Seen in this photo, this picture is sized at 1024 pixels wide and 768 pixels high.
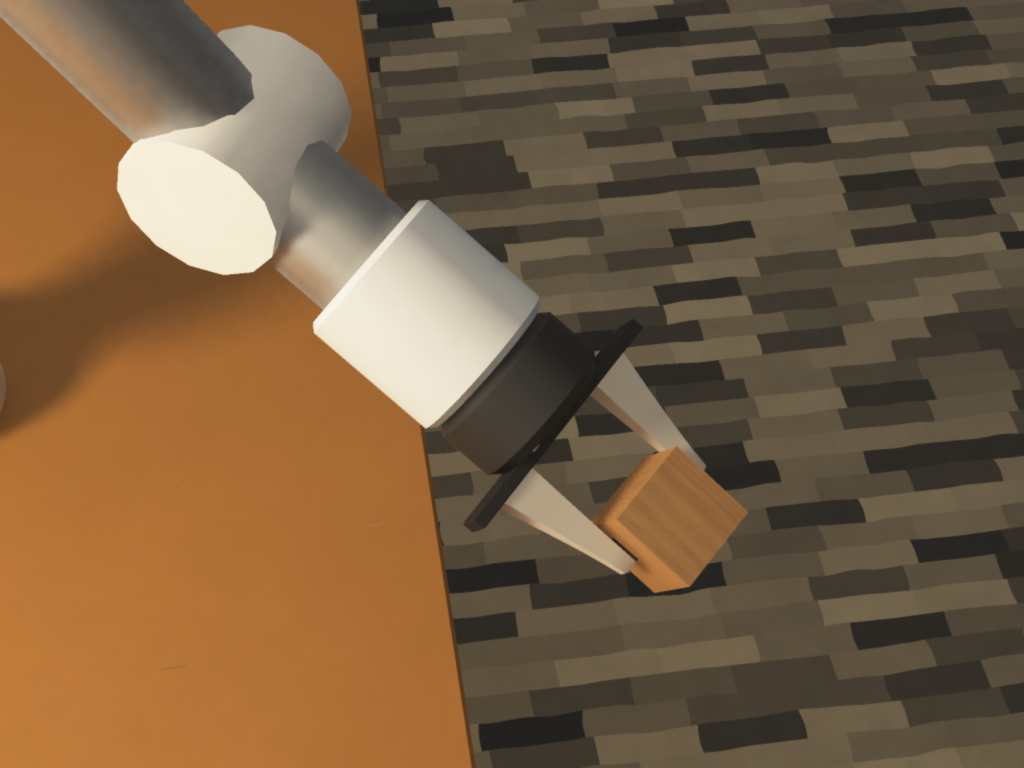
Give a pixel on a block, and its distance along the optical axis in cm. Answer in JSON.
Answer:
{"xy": [670, 519], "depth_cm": 73.8}

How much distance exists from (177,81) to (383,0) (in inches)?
67.77

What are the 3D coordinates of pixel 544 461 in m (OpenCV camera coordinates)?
(0.034, 0.081, 1.867)

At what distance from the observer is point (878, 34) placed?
7.635 ft

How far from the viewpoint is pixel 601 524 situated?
2.462ft

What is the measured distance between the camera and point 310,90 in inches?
28.57

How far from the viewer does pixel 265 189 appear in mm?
696

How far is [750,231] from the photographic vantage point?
2090 mm

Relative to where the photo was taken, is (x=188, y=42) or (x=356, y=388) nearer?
(x=188, y=42)

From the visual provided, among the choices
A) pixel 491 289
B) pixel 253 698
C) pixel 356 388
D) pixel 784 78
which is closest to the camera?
pixel 491 289

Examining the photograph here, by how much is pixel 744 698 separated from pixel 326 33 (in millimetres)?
848

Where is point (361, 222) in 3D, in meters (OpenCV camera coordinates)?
(-0.060, -0.065, 0.717)

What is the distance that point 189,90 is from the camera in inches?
26.98

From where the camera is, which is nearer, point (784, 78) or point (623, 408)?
point (623, 408)

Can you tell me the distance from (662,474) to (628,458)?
113.3 centimetres

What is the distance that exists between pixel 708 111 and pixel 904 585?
0.72 m

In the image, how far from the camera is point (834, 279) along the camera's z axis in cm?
204.3

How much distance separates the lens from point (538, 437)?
72.2cm
